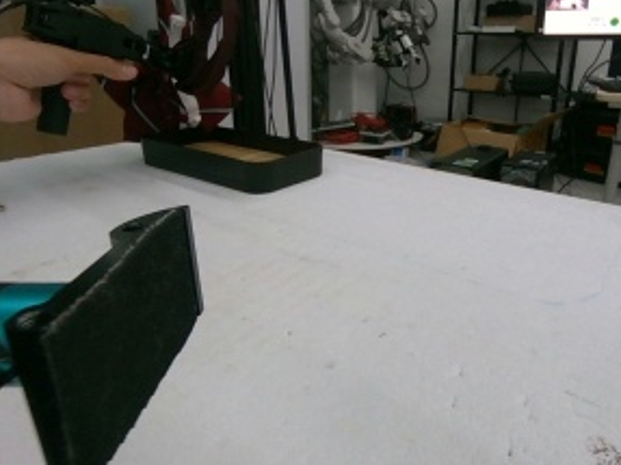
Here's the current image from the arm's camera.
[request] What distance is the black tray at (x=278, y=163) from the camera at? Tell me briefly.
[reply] Approximately 43.0 centimeters.
